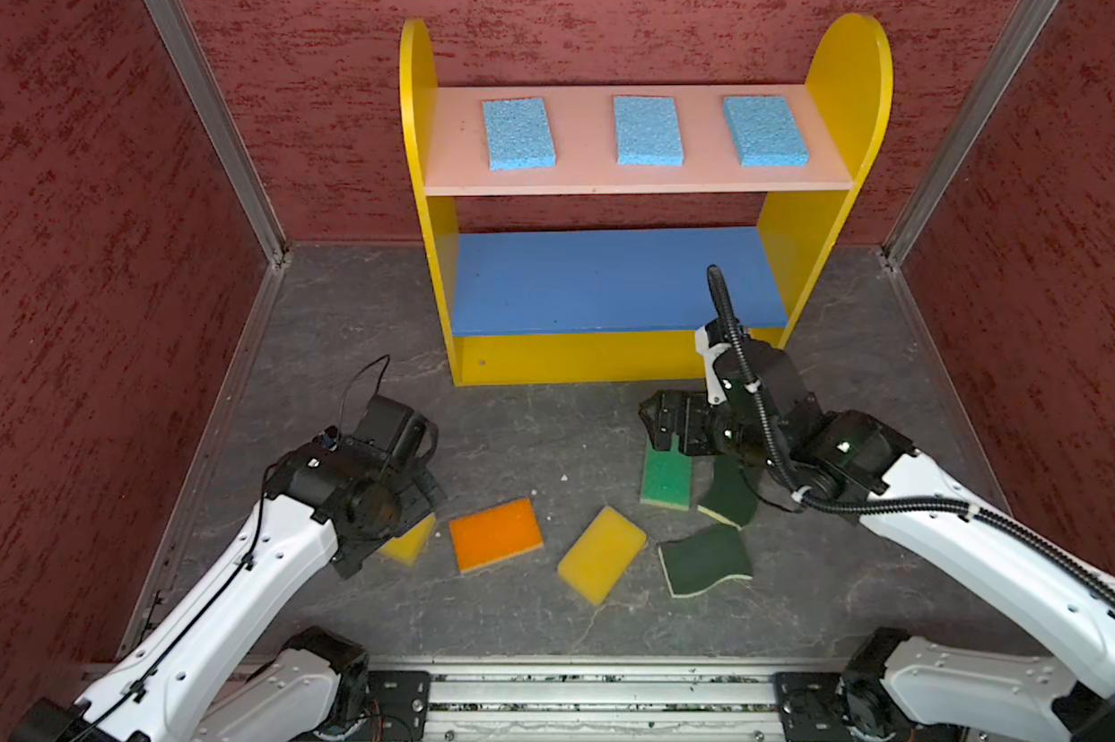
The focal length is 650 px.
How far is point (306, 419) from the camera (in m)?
1.009
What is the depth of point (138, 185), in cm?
87.4
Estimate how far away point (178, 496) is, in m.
0.980
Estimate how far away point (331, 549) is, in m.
0.536
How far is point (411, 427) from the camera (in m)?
0.649
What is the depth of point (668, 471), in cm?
93.4
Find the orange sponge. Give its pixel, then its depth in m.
(483, 539), 0.875 m
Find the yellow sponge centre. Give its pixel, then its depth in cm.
(596, 565), 85.5 cm
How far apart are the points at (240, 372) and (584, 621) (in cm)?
70.8
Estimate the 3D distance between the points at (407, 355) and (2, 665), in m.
0.603
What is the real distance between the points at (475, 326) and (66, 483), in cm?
51.5
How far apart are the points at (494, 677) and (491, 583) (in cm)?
10.8
